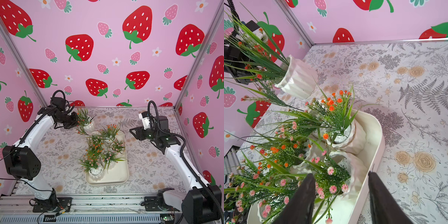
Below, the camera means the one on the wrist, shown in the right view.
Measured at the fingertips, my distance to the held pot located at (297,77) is 9.7 inches.
